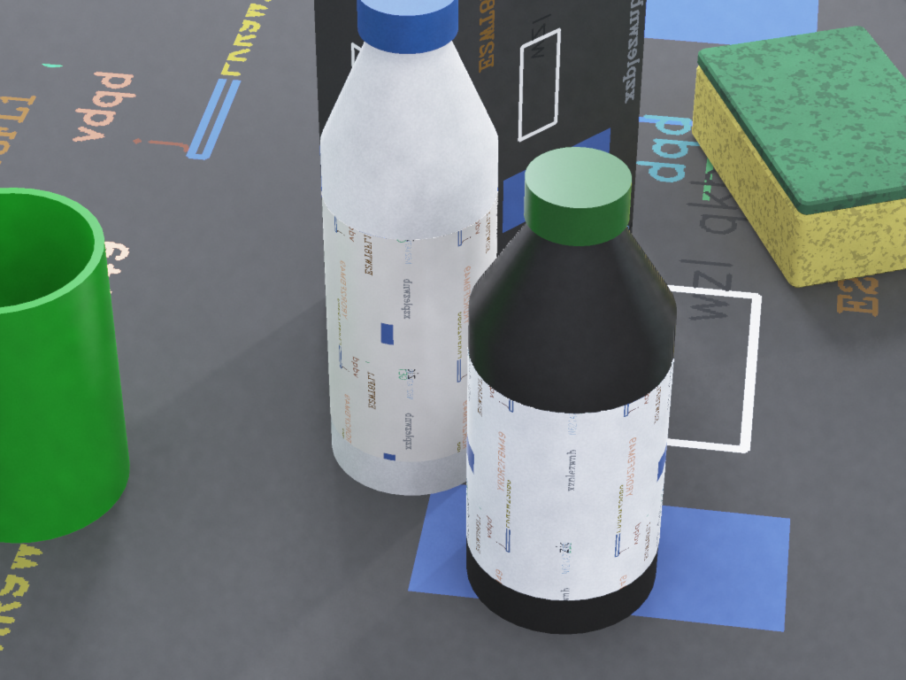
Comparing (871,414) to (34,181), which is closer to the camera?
(871,414)

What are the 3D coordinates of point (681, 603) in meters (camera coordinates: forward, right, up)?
(0.734, 0.072, -0.083)

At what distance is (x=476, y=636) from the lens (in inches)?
28.45

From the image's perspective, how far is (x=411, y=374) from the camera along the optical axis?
0.740m

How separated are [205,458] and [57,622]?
3.42 inches

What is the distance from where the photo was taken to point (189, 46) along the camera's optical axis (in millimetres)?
992

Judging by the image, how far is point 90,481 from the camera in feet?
2.467

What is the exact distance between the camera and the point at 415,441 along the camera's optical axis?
75.8 cm

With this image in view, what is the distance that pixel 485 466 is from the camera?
69.7 centimetres

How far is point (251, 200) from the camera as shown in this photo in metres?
0.904

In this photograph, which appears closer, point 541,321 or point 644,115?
point 541,321

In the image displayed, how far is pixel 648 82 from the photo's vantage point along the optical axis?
97.1 cm

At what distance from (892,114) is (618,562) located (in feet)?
0.843

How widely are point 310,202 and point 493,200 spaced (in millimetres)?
195

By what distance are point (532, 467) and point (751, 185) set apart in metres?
0.238

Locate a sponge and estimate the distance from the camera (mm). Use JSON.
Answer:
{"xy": [810, 149], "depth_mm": 862}

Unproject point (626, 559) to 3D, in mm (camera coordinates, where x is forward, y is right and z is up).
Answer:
(711, 53, -67)

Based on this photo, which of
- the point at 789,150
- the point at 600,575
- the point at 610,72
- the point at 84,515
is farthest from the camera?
the point at 789,150
